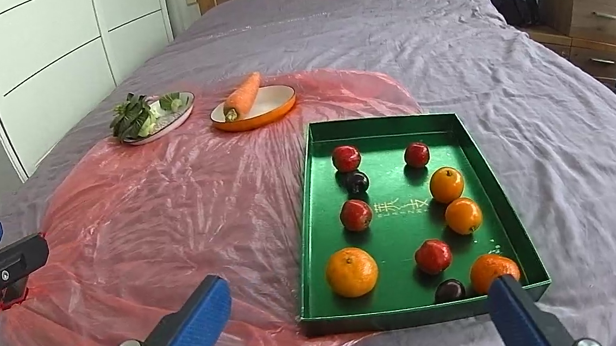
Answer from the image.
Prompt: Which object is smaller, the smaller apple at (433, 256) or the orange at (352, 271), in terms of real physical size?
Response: The smaller apple.

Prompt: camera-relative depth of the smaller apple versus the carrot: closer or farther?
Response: Closer.

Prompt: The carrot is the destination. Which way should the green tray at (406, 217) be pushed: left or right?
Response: Left.

